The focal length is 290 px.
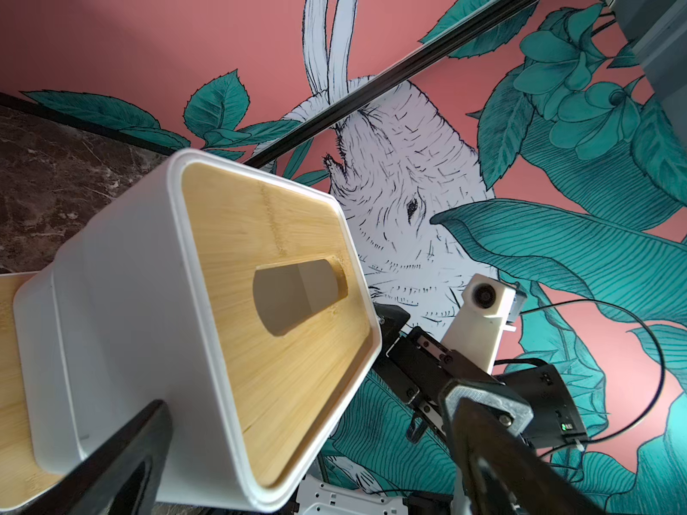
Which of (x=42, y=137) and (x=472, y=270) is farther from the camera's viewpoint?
(x=472, y=270)

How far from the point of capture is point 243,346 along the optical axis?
0.11 m

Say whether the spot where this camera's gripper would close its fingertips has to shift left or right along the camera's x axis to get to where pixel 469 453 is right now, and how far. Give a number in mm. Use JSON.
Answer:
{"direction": "right", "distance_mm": 49}

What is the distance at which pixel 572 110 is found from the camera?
0.64m

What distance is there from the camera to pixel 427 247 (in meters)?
0.75

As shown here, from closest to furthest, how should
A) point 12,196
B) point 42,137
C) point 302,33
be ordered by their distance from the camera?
point 12,196
point 42,137
point 302,33

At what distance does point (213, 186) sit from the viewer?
11.4cm

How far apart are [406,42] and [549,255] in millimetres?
547

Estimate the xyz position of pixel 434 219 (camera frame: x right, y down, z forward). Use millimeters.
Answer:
(217, -89, 739)

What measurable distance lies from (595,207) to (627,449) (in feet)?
1.45

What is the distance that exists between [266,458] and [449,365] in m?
0.20

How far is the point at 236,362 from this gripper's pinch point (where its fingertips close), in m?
0.03

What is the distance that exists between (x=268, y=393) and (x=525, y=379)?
0.28 meters

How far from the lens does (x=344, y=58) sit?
0.66 metres

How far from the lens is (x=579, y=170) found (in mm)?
641

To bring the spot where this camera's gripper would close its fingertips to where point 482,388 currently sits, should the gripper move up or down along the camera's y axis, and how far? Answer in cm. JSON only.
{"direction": "down", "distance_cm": 3.5}

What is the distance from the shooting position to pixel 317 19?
54.5cm

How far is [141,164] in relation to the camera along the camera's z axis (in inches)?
23.08

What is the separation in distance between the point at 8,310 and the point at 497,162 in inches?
31.54

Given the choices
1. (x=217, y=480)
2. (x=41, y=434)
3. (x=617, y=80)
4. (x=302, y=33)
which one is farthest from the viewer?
(x=617, y=80)

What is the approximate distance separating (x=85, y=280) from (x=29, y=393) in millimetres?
100

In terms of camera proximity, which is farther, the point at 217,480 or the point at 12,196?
the point at 12,196

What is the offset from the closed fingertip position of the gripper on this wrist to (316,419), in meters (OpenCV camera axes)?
(-0.001, 0.022, 0.038)

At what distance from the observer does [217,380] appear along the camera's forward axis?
0.300ft

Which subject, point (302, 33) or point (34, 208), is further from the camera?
point (302, 33)

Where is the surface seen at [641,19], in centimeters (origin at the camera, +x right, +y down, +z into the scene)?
(55.6, -42.2, 60.7)

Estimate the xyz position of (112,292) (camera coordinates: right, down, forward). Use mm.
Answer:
(-100, 14, 114)
